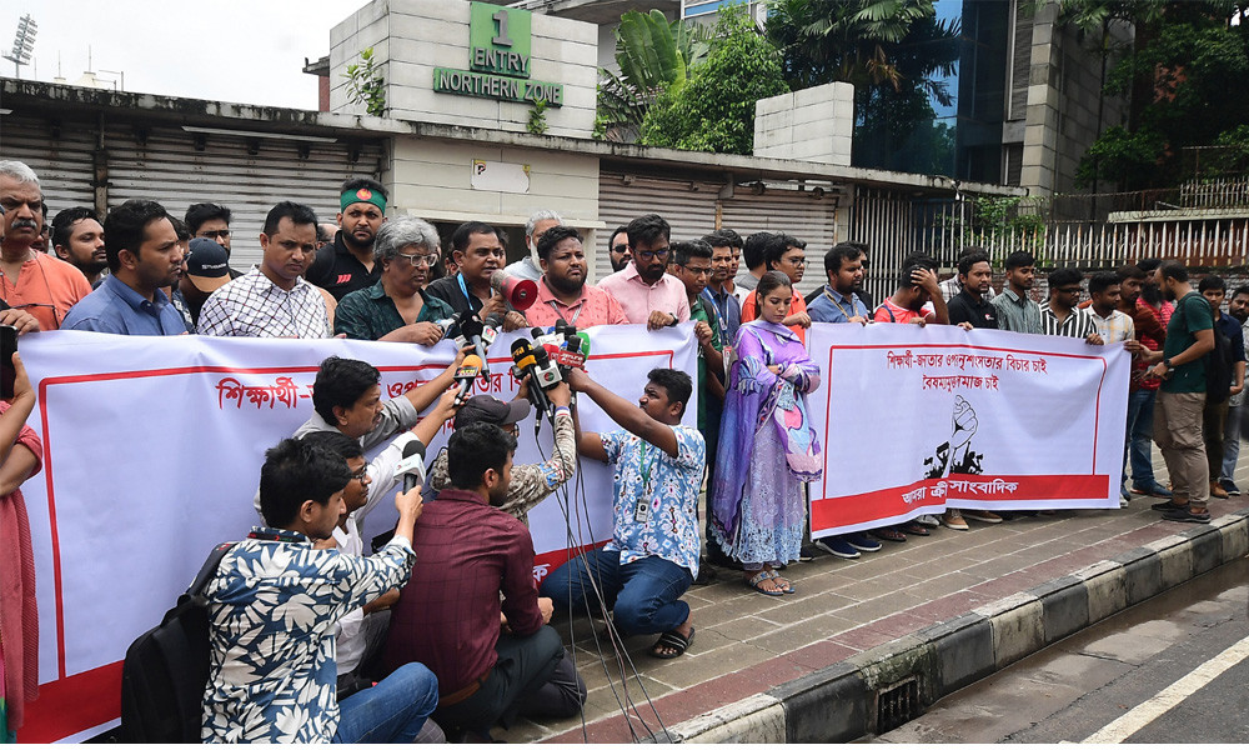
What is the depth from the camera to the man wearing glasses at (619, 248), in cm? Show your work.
Edges: (616, 228), (622, 270)
Physical span across the line of sight ~ 28.7 cm
Span in the image = sqrt((622 - 616)**2 + (270 - 228)**2) = 42 px
Focal length ~ 920 px
Depth = focal length * physical span / span in the image = 920 * 28.7 / 42 = 628.7 cm
